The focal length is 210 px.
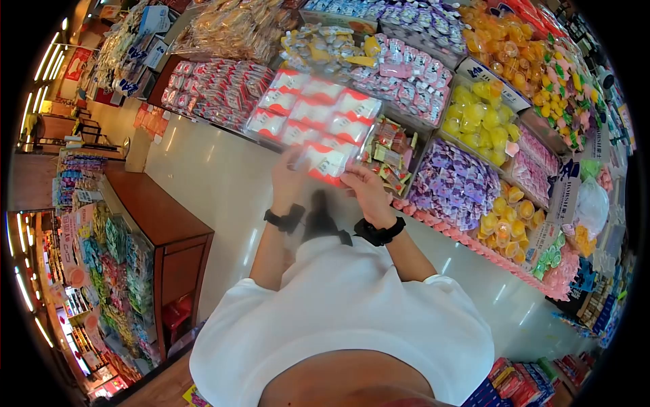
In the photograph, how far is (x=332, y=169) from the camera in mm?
453

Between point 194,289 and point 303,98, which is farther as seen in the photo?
point 194,289

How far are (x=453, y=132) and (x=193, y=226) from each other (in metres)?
1.764

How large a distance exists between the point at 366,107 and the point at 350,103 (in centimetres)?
4.6

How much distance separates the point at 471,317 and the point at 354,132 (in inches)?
20.06

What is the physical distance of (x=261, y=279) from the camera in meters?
0.404

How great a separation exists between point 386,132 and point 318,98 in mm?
252

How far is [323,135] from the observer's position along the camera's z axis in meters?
0.558

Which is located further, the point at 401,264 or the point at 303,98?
the point at 303,98

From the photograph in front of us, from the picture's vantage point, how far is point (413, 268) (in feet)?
1.294

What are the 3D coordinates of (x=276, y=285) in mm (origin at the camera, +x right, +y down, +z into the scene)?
(-101, 168, 401)

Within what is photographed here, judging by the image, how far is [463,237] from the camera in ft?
1.885

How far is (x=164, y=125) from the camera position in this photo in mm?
1720

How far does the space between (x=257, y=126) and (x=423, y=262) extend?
0.588m

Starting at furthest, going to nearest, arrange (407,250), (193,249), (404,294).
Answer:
(193,249) → (407,250) → (404,294)

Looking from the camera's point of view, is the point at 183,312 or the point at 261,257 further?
the point at 183,312

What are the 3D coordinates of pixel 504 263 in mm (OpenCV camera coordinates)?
(661, 220, 529)

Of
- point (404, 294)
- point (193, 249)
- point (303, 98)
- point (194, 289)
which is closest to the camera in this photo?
point (404, 294)

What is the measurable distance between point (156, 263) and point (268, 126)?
51.23 inches

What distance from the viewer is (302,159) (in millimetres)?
460

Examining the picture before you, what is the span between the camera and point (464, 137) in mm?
553

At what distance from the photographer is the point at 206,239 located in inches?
62.90

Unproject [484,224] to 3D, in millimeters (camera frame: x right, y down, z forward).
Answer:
(544, 70, 556)
